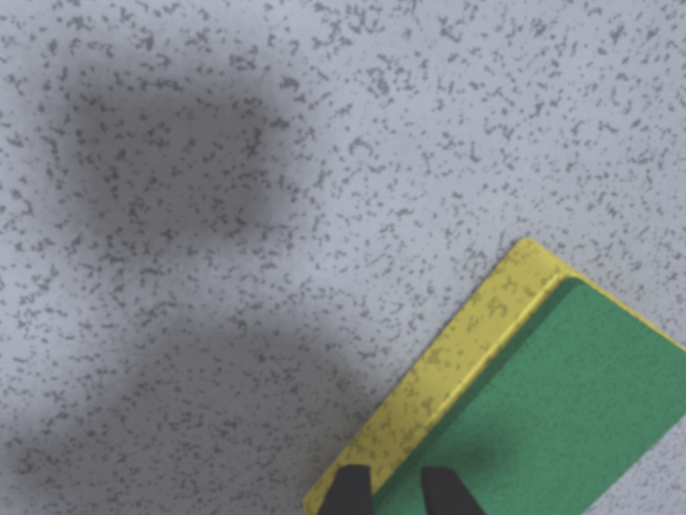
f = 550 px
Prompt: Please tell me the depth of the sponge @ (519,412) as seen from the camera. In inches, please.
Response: It's about 5.8 in away.

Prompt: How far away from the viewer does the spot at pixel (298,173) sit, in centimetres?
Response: The camera is 12.9 cm from the spot at pixel (298,173).

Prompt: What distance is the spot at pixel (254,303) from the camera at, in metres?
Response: It's 0.143 m away.

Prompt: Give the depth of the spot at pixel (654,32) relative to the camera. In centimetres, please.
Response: About 13.5 cm.

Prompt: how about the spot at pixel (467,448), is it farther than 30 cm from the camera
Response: No

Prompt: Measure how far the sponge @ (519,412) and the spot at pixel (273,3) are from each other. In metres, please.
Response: Roughly 0.116 m in a straight line.

